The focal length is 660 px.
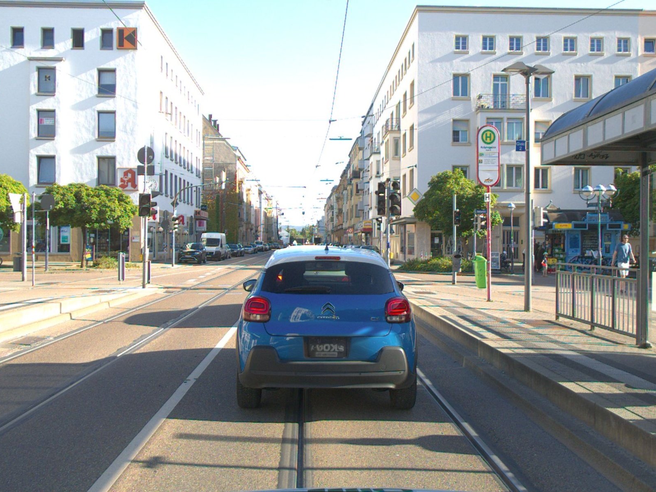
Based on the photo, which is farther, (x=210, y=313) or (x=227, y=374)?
(x=210, y=313)

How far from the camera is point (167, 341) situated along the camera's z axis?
1055 cm

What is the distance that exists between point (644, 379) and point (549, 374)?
818 mm

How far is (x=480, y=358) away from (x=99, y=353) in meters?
5.20

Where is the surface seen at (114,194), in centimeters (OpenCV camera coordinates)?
(-1268, -288, 3917)

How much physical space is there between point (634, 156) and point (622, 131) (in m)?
2.30

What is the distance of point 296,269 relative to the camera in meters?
6.06

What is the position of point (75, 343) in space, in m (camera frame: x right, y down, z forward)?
(-3.94, 1.45, 10.32)

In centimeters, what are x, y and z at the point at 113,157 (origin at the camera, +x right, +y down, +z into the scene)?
(-1550, -609, 4776)

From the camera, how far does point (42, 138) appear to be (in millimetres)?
47197

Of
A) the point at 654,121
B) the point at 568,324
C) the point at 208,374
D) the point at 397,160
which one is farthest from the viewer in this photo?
the point at 397,160

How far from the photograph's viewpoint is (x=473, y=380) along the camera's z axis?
7588 millimetres

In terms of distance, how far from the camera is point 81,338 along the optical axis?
10.8m

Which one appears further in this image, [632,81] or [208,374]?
[208,374]

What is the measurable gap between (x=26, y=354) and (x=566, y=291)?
854 cm

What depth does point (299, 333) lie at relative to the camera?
5.80 metres

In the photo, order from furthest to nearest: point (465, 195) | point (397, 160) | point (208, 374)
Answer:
point (397, 160) → point (465, 195) → point (208, 374)

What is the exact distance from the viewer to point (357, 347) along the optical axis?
5.83 m

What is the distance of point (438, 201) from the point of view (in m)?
38.6

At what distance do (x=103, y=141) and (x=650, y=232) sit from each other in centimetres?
4468

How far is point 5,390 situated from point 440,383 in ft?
15.5

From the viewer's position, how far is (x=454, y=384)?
7.49m
